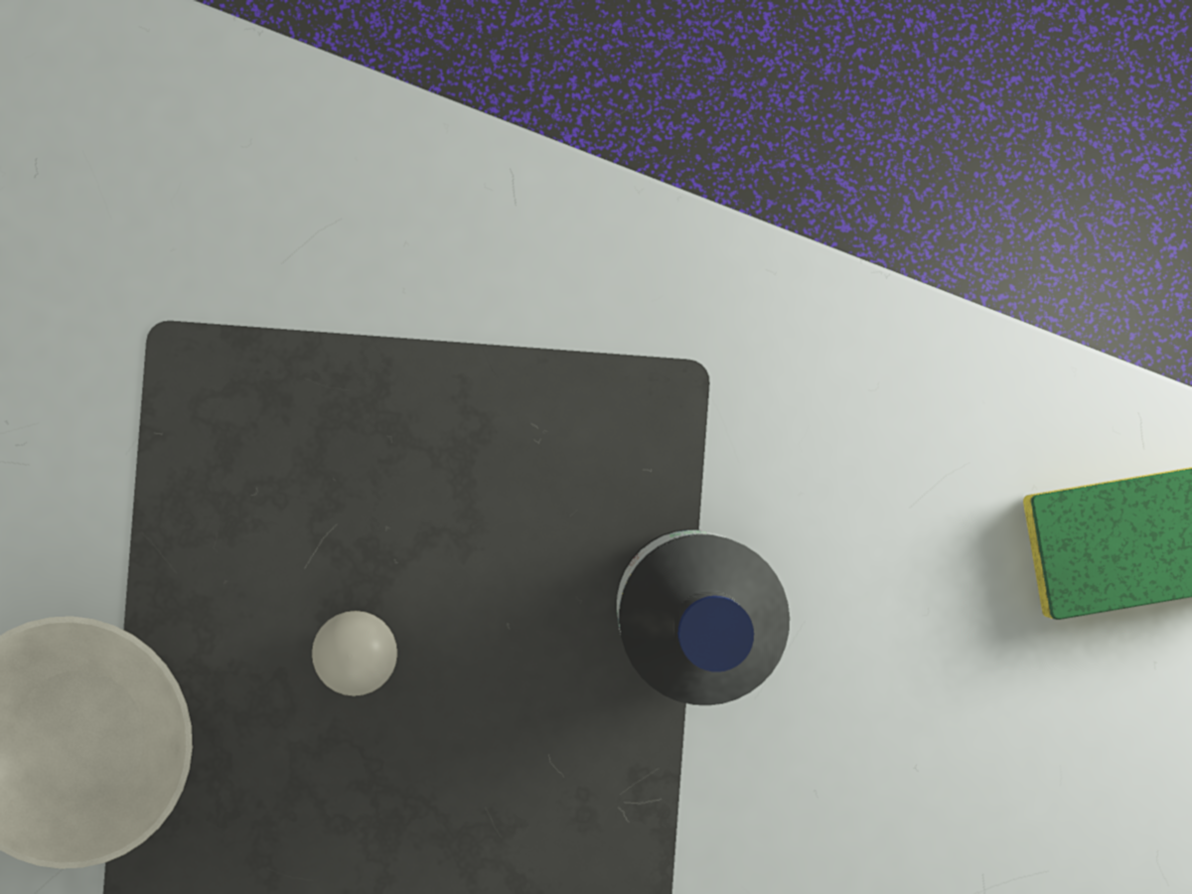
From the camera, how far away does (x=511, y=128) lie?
134.4 cm

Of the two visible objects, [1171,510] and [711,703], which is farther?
[1171,510]

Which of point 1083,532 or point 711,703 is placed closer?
point 711,703

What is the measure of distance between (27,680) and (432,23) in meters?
0.920

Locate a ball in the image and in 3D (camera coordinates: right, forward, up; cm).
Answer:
(355,653), at (-12.0, 129.5, -10.3)

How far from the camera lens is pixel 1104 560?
4.296ft

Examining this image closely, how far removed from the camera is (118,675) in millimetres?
1331

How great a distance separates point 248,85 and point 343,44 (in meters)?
0.776

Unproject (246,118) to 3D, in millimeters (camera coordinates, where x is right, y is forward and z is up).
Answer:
(-181, 1344, 170)

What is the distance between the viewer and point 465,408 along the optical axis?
134.0 centimetres

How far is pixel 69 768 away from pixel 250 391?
21.5 cm

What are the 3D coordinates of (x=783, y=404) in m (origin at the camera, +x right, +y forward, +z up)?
(0.097, 1.341, 0.022)

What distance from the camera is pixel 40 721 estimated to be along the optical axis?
4.375 ft

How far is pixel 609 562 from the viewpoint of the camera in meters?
1.339

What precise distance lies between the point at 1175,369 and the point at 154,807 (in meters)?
1.081

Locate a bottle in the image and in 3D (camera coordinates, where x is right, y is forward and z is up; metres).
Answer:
[701, 617], at (0.042, 1.038, -0.068)

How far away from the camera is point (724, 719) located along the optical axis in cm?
133.8

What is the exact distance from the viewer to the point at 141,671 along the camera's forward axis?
4.334 ft
